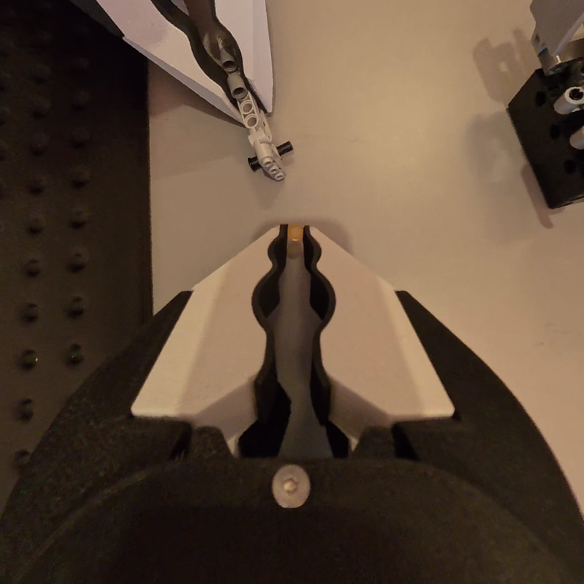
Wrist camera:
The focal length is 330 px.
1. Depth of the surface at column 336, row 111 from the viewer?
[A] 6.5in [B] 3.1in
[A]
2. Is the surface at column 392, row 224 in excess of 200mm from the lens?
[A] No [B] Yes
[A]
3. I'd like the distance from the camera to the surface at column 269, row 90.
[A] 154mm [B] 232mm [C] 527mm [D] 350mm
[A]
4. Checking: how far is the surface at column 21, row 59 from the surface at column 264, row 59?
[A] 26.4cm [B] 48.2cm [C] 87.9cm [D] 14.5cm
[D]
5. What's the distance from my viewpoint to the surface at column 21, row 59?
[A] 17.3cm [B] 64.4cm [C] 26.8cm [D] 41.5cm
[A]
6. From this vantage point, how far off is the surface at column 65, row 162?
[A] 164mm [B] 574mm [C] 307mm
[A]
